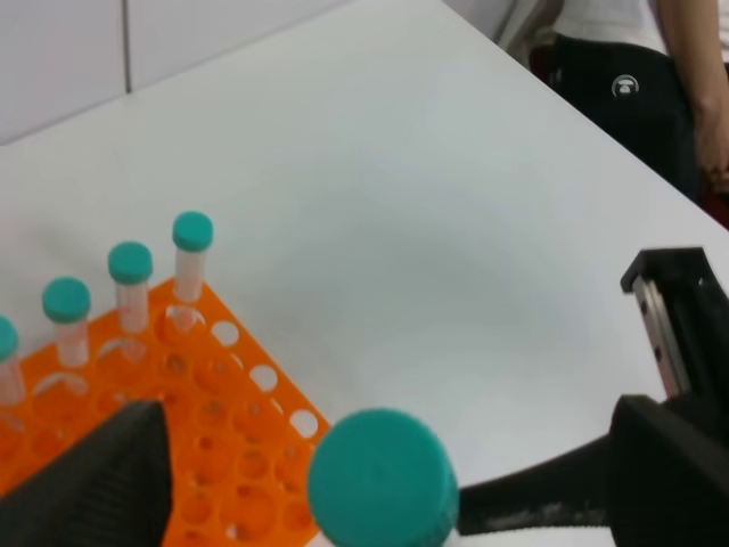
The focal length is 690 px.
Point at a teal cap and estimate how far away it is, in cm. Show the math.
Position in the image: (383, 489)
Edges: (309, 478), (453, 478)
Size in pixels = 453 − 309 = 144 px
Physical size ≈ 1.8 cm
Depth = focal length × physical size / size in pixels = 690 × 1.8 / 144 = 8.6 cm
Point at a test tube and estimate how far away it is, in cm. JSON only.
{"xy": [66, 299], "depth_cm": 30.9}
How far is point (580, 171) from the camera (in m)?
0.594
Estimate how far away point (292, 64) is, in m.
0.571
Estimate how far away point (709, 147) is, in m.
0.887
